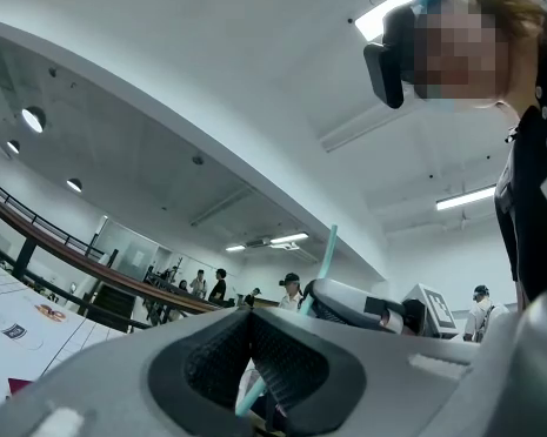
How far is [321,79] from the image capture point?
195.7 cm

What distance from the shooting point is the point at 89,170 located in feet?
11.854

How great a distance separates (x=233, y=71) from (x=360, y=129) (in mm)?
1802

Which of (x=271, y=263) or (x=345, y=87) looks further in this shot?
(x=271, y=263)

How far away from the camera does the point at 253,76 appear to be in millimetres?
1919

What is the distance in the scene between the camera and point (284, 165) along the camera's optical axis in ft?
6.058

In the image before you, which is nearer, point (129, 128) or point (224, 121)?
point (224, 121)

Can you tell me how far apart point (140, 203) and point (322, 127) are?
5.356 m

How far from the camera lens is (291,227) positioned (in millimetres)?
5045

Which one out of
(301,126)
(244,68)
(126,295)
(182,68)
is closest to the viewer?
(182,68)

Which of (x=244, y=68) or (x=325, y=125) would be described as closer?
(x=244, y=68)

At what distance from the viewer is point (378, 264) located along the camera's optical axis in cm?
312.7

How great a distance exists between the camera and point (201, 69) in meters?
1.403

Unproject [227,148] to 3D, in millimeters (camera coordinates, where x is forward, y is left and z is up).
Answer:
(1352, 360, 571)

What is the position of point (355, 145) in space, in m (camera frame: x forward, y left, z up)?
(2.542, -1.267, 1.106)

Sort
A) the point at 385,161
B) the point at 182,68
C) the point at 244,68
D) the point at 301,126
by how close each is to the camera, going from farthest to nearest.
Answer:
the point at 385,161, the point at 301,126, the point at 244,68, the point at 182,68

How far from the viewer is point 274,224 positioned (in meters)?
5.147

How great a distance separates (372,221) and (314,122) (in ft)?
7.190

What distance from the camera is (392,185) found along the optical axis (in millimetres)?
2981

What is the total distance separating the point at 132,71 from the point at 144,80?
0.478 feet

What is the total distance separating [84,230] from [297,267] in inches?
265.54

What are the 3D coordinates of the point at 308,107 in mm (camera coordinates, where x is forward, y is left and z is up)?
(2306, -533, 1564)

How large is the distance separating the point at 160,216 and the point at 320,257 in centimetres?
506.7
